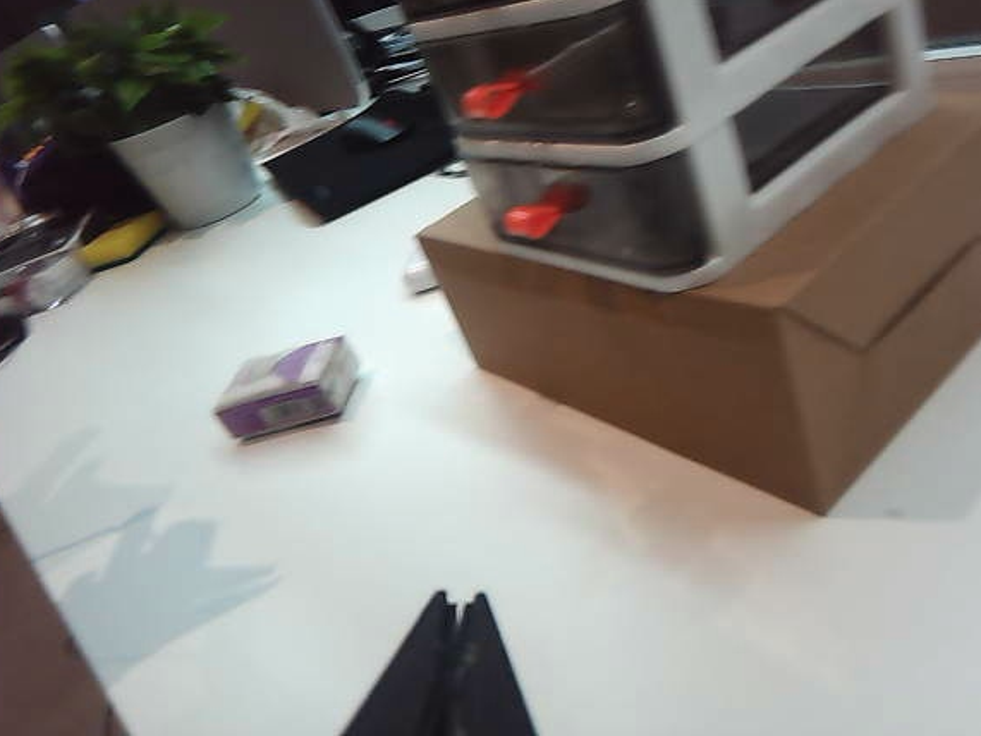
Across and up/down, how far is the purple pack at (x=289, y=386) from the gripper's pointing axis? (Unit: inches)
Go 5.6 in to the left and 7.6 in down.

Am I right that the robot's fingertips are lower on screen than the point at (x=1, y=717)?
No.

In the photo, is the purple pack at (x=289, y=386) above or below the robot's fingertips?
In the photo, the purple pack at (x=289, y=386) is above the robot's fingertips.

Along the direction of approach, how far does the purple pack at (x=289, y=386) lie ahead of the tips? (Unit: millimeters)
Something like 310 mm.

